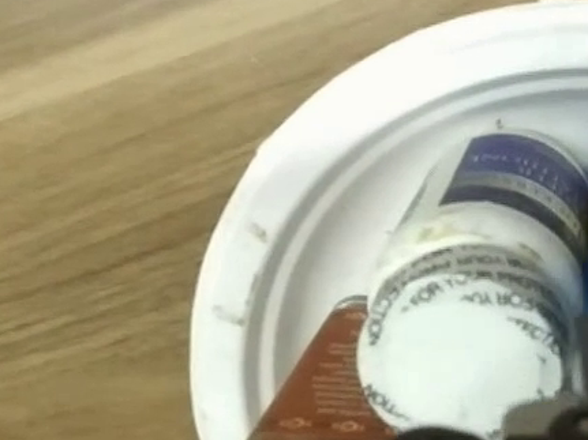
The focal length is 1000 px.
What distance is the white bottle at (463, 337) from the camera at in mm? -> 180 millimeters
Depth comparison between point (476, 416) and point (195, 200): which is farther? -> point (195, 200)
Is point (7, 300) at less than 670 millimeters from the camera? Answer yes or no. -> yes
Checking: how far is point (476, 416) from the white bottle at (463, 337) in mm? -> 17 millimeters
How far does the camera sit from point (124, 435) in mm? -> 323 millimeters
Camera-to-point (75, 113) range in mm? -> 288 millimeters
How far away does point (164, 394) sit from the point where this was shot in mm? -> 313 millimeters
